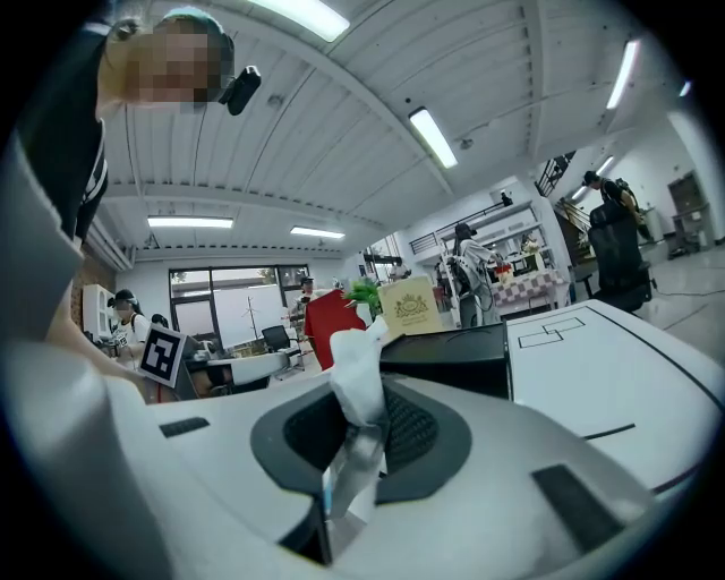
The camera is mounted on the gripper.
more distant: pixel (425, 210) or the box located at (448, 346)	pixel (425, 210)
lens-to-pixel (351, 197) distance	10.0 ft
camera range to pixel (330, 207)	10.5 ft
